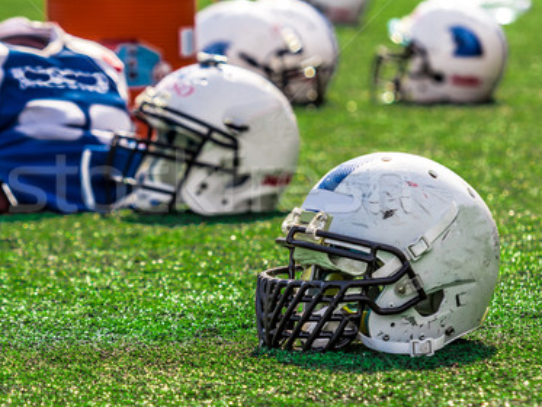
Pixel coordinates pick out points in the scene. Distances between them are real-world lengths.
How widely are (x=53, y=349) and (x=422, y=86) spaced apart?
763 cm

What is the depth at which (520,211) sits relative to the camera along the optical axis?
9.27m

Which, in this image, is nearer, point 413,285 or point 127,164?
point 413,285

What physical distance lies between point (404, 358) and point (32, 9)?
15410 mm

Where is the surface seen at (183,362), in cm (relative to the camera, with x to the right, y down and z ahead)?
(-21, 38, 624)

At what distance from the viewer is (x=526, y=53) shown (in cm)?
1749

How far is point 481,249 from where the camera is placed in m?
6.17

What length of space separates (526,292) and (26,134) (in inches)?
106

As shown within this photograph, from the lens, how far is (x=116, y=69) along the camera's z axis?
10.3 metres

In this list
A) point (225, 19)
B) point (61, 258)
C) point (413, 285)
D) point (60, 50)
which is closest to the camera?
point (413, 285)

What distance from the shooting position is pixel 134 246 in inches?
336

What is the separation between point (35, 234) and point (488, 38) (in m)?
5.21

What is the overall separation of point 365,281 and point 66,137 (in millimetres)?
3637

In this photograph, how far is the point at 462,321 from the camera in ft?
20.4

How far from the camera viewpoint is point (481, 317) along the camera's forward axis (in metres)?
6.33

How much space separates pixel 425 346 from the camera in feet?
20.1

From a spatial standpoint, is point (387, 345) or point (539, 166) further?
point (539, 166)

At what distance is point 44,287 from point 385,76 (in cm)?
828

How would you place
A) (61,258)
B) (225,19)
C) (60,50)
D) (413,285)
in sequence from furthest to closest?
(225,19), (60,50), (61,258), (413,285)

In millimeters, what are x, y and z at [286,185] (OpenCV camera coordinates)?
(57, -65, 9332)

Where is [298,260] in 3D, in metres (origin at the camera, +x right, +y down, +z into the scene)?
(0.07, 0.14, 6.19)

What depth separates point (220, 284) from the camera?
7.60 meters

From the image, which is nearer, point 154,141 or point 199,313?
point 199,313
